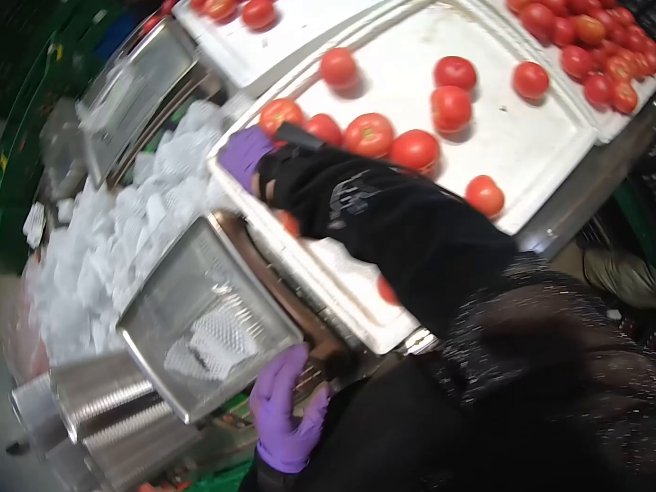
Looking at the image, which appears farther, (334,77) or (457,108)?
(334,77)

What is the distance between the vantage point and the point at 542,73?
12.90 inches

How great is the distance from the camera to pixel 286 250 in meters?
0.447

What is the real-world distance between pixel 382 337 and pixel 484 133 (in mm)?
375

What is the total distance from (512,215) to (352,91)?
12.70 inches

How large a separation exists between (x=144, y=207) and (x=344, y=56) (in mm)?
452

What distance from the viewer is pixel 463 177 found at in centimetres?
40.5

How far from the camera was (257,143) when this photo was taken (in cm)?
35.5

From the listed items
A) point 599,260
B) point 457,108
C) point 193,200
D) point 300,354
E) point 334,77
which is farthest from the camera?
point 599,260

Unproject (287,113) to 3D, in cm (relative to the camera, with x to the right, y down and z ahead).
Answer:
(-6.6, -19.9, 40.6)

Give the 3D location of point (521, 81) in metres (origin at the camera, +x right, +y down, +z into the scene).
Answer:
(0.316, -0.289, 0.354)

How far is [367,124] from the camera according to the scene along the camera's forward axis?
39.2 centimetres

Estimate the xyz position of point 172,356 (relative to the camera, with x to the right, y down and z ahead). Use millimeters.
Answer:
(-244, 163, 376)

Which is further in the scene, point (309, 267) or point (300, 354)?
point (309, 267)

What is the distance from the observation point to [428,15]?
1.309ft

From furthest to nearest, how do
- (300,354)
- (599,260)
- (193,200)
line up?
(599,260), (193,200), (300,354)

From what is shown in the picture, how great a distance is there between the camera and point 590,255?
957 millimetres

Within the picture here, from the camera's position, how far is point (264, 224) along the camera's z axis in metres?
0.451

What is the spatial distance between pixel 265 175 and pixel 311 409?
0.843ft

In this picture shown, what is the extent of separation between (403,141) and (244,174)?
0.221m

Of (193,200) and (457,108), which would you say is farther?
(193,200)

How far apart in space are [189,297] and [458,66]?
553 mm

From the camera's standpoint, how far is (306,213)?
295 mm
